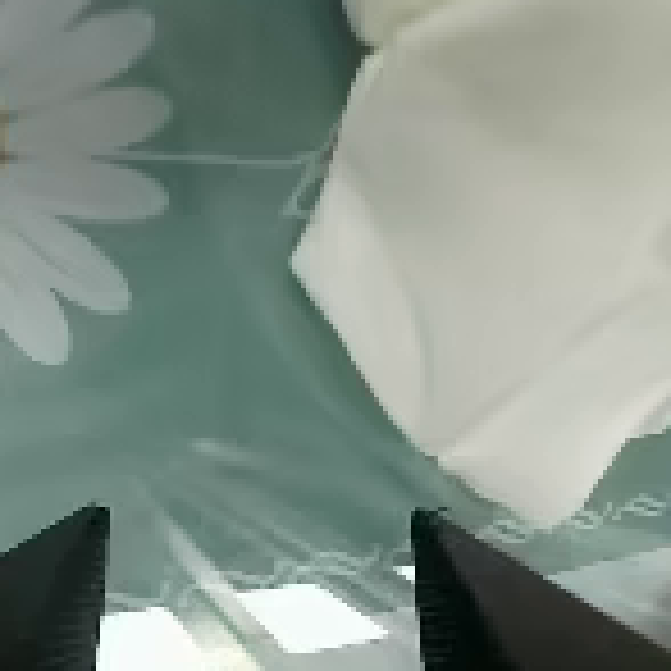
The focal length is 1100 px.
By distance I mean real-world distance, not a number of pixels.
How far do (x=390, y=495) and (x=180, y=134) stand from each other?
124mm

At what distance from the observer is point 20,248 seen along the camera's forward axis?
23.8 centimetres

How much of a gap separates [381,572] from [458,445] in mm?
45

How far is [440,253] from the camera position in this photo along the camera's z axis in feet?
0.997

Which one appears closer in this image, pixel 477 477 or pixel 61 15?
pixel 61 15

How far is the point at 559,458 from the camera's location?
0.346 m

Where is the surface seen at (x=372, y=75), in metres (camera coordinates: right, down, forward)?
(0.009, -0.067, 0.284)

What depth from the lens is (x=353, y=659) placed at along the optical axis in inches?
12.78

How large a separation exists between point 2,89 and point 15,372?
2.42 inches

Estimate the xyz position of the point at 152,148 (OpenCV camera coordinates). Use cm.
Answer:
(-4.2, -4.4, 25.5)

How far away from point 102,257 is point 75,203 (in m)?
0.014

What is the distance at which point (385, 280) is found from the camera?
29.3cm

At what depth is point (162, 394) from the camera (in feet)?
0.873

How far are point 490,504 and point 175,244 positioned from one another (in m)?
0.143

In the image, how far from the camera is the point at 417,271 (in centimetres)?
30.0

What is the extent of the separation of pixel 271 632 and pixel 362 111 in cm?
14.3

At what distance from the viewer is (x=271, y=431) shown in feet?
0.949

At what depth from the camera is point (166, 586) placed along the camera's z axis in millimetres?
278

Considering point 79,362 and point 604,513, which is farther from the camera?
point 604,513

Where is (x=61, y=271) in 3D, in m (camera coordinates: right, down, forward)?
(-0.062, -0.014, 0.245)
